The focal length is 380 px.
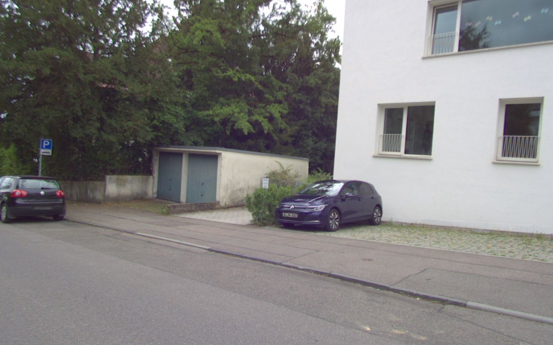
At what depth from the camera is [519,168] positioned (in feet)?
36.4

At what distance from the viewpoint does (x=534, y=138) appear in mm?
11143

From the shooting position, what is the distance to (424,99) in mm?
12844

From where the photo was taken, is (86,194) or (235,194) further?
(86,194)

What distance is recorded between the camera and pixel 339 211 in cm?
1063

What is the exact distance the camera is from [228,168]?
16.2 m

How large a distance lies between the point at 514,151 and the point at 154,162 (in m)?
15.5

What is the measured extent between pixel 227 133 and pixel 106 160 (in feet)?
25.0

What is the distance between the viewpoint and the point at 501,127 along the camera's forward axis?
11.7 metres

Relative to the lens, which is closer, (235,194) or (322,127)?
(235,194)

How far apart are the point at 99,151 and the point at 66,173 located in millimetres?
4012

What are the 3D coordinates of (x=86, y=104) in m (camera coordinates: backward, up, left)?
(-15.94, 2.84, 8.11)

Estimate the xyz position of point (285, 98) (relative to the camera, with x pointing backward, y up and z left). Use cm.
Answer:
(-2268, 436, -55)

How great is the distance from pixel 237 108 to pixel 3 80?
10.1 meters

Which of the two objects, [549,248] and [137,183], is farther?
[137,183]

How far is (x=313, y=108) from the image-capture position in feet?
85.0

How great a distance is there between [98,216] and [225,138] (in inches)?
448

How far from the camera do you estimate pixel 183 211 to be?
14500mm

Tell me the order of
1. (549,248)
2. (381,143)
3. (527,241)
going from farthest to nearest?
(381,143) → (527,241) → (549,248)

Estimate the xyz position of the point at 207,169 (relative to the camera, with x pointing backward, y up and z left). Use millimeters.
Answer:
(-16765, 124, 3087)

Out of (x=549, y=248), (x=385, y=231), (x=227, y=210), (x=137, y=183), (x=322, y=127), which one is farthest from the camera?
(x=322, y=127)

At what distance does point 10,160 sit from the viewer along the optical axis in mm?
24823

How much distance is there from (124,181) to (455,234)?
47.9 feet
